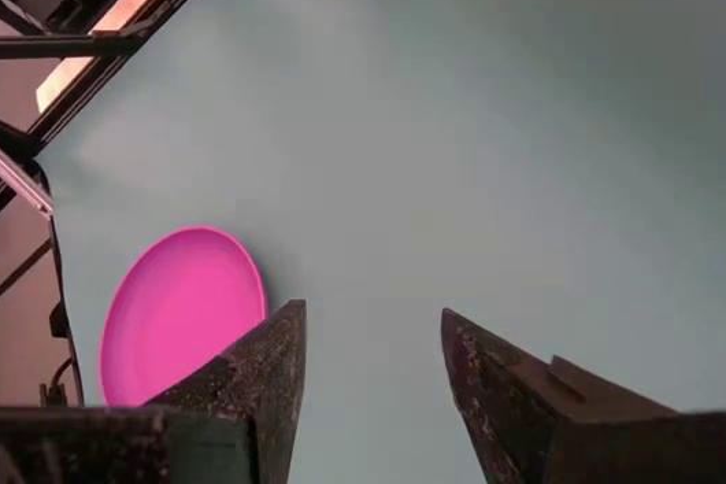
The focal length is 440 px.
Operator: Give me the range from the camera to the pink plate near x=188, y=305. [centimeters]
Robot: 42.2cm
Operator: Is the pink plate rightward of where the gripper currently is? Write 1 for yes and 0 for no.
Robot: 0
